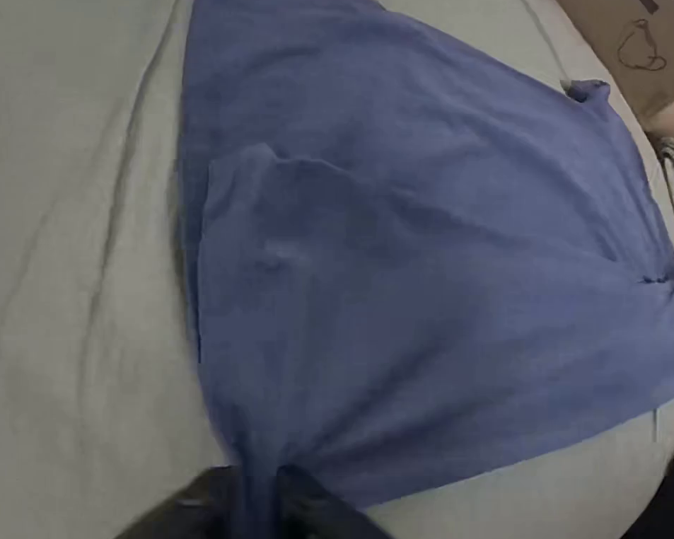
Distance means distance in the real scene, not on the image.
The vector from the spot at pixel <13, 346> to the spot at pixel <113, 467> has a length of 5.9 centimetres.
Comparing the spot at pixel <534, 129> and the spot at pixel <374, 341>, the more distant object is the spot at pixel <534, 129>.
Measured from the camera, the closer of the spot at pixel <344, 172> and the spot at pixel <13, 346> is the spot at pixel <13, 346>.
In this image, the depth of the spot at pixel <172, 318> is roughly 14.4 centimetres.
